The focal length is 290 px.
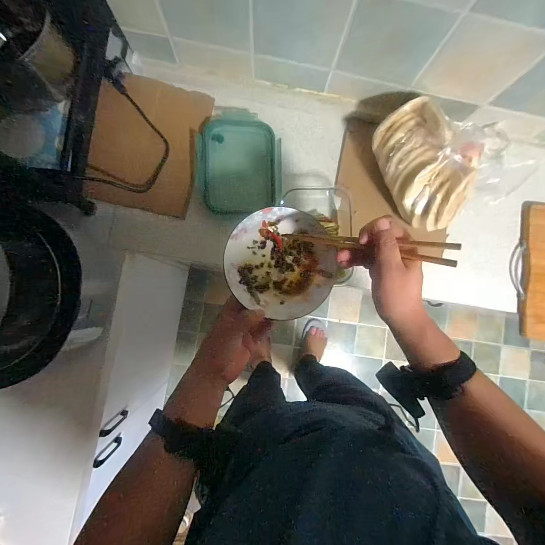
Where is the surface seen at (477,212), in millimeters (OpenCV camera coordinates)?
(454, -133, 640)

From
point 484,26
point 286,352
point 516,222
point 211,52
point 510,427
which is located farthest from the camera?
point 286,352

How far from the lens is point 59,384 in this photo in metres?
0.575

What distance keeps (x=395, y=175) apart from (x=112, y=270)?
0.583 meters

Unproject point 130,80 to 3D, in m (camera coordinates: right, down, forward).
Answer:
(-0.285, -0.387, 0.613)

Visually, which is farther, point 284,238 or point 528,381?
point 528,381

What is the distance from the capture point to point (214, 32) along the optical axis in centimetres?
52.0

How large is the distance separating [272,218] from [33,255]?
1.130ft

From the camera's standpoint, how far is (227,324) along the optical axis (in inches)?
17.63

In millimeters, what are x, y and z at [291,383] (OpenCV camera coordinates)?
(95, 534, 1405)

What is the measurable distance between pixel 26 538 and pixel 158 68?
942 millimetres

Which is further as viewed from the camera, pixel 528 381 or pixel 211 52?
pixel 528 381

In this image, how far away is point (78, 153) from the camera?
21.96 inches

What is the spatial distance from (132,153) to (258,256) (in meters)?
0.363

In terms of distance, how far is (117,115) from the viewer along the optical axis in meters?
0.588

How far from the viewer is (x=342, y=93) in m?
0.601

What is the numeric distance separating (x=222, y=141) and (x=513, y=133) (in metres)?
0.621

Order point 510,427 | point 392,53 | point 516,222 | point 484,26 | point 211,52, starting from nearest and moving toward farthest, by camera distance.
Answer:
point 510,427 → point 484,26 → point 392,53 → point 211,52 → point 516,222

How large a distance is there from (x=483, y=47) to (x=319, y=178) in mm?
328

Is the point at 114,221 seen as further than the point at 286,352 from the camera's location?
No

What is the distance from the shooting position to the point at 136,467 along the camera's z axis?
14.63 inches

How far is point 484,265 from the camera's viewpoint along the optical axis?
662 millimetres

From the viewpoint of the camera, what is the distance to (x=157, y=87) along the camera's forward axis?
62.9 centimetres
